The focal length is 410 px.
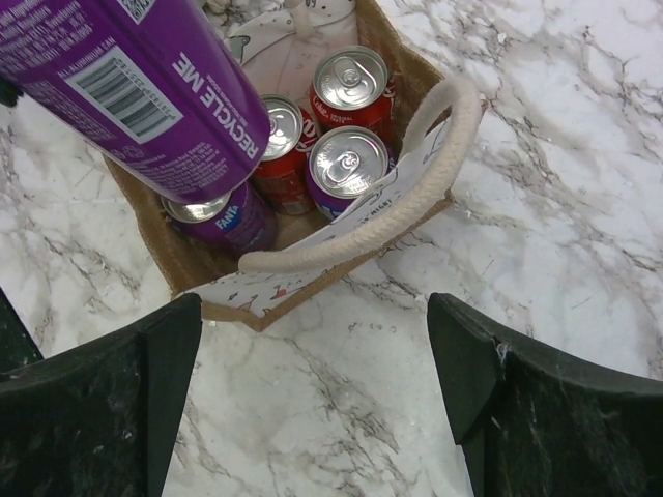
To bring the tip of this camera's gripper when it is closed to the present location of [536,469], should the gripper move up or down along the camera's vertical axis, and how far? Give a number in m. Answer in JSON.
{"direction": "down", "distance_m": 0.023}

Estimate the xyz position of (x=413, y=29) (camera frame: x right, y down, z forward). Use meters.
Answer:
(0.085, -0.234, 0.429)

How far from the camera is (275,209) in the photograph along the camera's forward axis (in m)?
0.381

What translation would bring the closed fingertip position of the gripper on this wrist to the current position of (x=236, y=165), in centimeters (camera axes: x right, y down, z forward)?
(-3.3, -5.4, 2.0)

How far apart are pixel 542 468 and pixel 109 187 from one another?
0.464 meters

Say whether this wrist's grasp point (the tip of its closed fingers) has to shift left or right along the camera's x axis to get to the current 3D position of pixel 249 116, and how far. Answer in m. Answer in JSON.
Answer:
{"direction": "left", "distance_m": 0.027}

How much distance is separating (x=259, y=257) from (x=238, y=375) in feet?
0.719

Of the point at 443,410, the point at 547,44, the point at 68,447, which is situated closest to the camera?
the point at 68,447

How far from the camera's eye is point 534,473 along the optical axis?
7.6 centimetres

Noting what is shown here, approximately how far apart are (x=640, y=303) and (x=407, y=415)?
220 millimetres

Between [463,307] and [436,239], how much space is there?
0.847ft

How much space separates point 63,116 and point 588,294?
1.269 feet

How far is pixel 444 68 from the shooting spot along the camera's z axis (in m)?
0.414

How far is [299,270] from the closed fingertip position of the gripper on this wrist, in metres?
0.023

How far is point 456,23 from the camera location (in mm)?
424

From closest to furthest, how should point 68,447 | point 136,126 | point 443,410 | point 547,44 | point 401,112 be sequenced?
point 68,447 → point 136,126 → point 401,112 → point 443,410 → point 547,44

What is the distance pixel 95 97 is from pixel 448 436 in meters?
0.339

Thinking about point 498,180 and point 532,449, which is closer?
point 532,449

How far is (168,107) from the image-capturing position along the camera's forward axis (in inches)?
5.35

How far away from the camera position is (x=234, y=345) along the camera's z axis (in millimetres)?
377

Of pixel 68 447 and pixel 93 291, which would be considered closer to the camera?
pixel 68 447

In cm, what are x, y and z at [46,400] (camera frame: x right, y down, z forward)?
(-4.7, 2.5, 6.6)

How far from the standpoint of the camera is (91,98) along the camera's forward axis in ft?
0.408

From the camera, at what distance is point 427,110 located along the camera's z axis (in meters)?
0.196

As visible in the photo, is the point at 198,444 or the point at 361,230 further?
the point at 198,444

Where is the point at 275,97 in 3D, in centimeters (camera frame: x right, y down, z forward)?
(-4.3, -11.2, 29.9)

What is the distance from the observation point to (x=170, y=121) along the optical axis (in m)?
0.140
